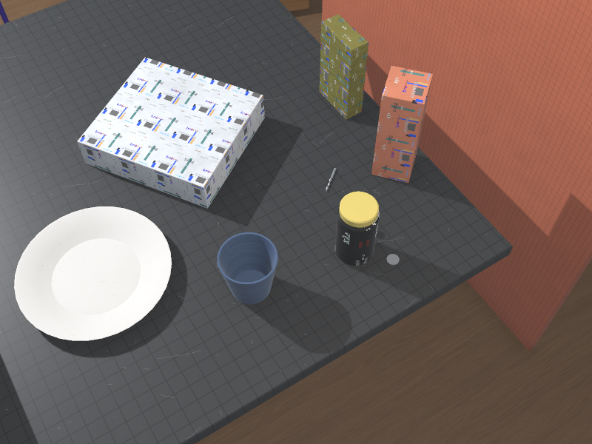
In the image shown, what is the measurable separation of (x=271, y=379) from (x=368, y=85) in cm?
115.2

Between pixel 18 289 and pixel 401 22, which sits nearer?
pixel 18 289

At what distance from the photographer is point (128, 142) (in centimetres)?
123.8

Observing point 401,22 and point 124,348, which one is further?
point 401,22

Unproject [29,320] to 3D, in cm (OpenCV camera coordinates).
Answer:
(-40.9, 15.0, 108.9)

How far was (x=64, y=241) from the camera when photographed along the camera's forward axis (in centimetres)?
118.5

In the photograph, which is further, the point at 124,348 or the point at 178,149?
the point at 178,149

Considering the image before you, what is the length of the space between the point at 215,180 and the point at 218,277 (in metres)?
0.17

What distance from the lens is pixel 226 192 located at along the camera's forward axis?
125.2cm

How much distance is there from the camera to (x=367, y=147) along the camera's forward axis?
4.291ft

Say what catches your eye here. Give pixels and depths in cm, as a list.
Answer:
- cup [248,266]: 115.0 cm
- box [342,66]: 125.6 cm

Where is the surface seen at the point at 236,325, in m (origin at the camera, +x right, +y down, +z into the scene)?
(-0.093, 0.162, 1.106)

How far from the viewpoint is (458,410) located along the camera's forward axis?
1802 mm

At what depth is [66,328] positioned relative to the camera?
1.09m

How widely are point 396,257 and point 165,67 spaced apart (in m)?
0.57

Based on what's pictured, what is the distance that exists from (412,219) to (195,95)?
1.485 ft

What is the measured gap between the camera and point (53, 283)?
45.13 inches

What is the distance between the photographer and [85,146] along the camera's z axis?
124.1 centimetres
